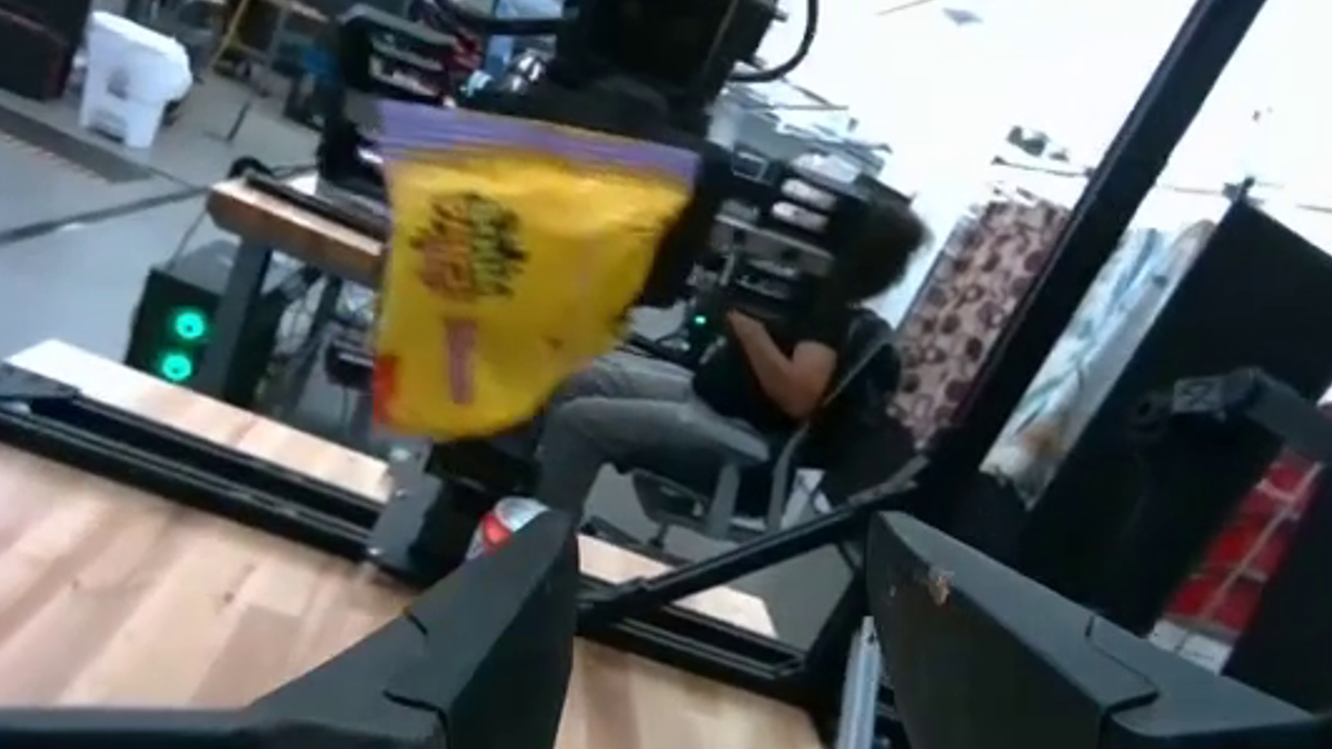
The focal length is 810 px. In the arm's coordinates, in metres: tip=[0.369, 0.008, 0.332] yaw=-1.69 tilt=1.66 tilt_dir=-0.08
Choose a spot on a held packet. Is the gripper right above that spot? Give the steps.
Held packet: at (507, 266)
Going straight down, the gripper lands: below the picture
Offset right in the picture ~ -0.055 m
Offset up in the picture ~ 0.090 m
Picture right, in the arm's axes = (cos(yaw), sin(yaw)) = (cos(-1.69), sin(-1.69)) = (-0.119, -0.993)
Picture up, in the arm's axes = (-sin(yaw), cos(yaw)) = (0.993, -0.119)
Move = offset right * picture right + offset up * picture up = -0.055 * (-0.119, -0.993) + 0.090 * (0.993, -0.119) = (0.096, 0.044) m
Goal = tip + move = (0.369, 0.008) + (0.096, 0.044) = (0.465, 0.052) m
Length of the move = sqrt(0.096**2 + 0.044**2) = 0.106 m
Lined up (within 0.02 m)? 0.106 >= 0.02, so no
